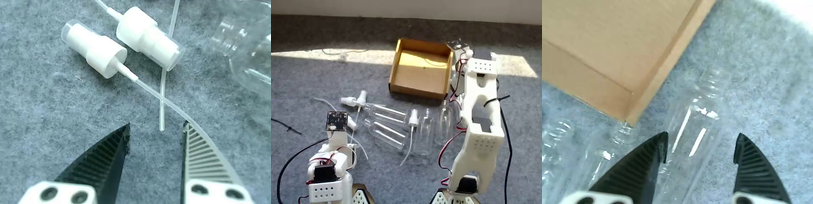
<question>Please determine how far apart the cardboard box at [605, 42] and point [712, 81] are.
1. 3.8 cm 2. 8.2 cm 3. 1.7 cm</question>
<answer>2</answer>
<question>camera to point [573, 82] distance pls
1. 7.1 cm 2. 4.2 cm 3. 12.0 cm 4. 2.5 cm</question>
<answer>3</answer>
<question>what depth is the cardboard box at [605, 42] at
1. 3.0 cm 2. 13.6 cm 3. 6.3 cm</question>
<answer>2</answer>
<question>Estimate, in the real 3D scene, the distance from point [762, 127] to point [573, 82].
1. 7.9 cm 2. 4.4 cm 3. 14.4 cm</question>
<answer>3</answer>
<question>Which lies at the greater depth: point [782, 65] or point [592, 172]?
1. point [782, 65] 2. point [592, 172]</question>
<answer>2</answer>
